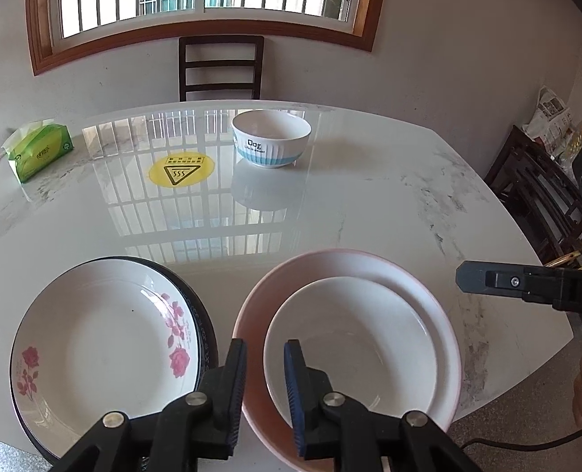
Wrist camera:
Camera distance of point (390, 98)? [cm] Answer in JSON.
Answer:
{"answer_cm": 124.5}
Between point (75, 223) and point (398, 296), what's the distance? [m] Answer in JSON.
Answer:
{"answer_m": 0.365}
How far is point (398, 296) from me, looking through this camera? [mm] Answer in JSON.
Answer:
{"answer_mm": 164}
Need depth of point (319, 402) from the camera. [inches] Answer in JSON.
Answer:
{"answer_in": 2.9}
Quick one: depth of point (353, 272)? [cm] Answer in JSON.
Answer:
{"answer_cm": 18.4}
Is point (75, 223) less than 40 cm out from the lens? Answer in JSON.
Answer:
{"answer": true}
